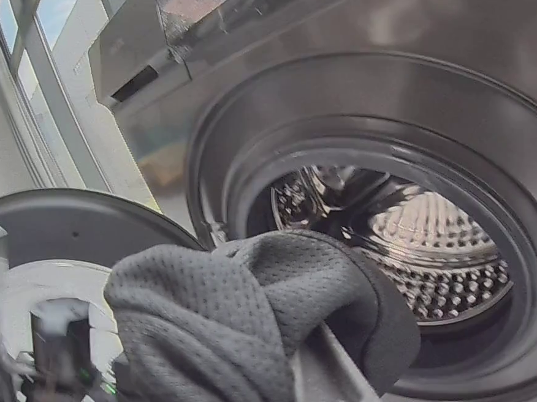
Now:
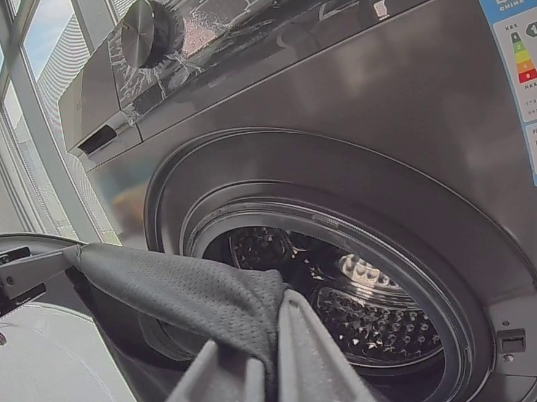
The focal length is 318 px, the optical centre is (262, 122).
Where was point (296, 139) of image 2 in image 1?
[380, 62]
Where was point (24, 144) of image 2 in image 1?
[39, 114]
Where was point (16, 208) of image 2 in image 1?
[33, 179]
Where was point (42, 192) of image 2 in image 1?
[59, 161]
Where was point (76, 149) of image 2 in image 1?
[109, 99]
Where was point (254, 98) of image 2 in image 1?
[334, 18]
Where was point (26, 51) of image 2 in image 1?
[40, 20]
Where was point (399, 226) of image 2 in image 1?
[484, 158]
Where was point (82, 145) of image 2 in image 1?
[116, 93]
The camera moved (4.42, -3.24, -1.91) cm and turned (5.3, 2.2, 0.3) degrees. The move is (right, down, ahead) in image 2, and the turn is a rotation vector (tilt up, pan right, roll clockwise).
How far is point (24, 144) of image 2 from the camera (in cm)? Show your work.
Same point in image 1: (39, 114)
Lens distortion: too large to triangulate
Depth by eye ~ 289.5 cm
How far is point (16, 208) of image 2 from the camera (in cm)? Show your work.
Same point in image 1: (33, 179)
Lens distortion: too large to triangulate
Depth by eye ~ 293.7 cm
